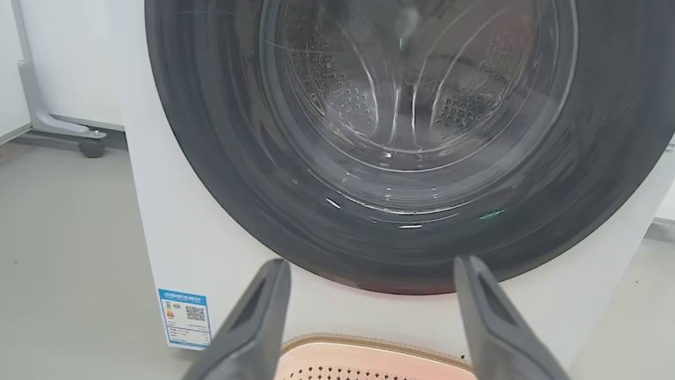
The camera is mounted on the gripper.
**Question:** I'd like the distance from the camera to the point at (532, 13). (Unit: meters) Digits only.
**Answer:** 0.374

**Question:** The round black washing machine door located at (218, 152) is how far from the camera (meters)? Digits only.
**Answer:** 0.429

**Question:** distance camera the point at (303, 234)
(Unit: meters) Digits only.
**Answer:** 0.463

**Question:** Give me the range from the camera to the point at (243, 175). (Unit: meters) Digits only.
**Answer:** 0.442

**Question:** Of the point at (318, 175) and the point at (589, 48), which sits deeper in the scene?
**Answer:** point at (318, 175)

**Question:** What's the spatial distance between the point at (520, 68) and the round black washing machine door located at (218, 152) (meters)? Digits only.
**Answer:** 0.301

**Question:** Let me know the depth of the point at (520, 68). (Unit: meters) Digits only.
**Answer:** 0.394

